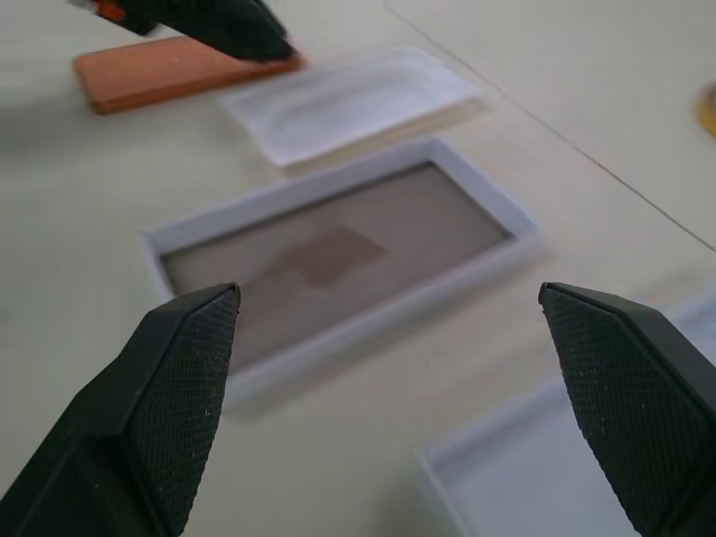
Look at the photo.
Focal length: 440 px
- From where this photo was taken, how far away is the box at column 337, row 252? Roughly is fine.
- Looking through the camera, the box at column 337, row 252 is about 0.24 m away.
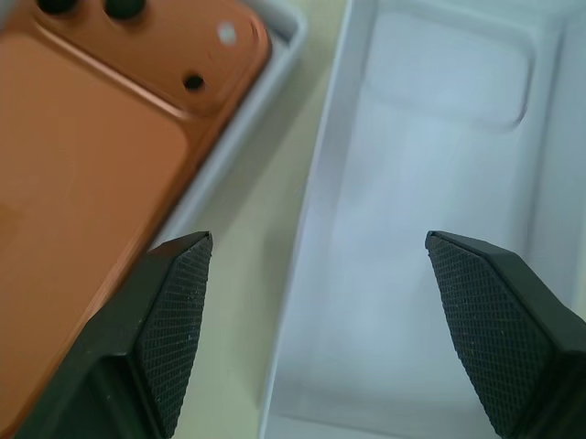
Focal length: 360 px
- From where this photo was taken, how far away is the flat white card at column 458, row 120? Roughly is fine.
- Looking through the camera, the flat white card at column 458, row 120 is about 0.16 m away.
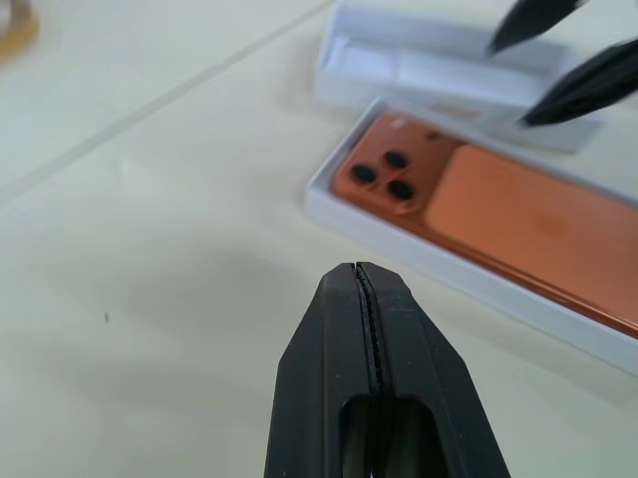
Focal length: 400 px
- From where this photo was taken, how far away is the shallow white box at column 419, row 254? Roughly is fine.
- Looking through the camera, the shallow white box at column 419, row 254 is about 0.18 m away.
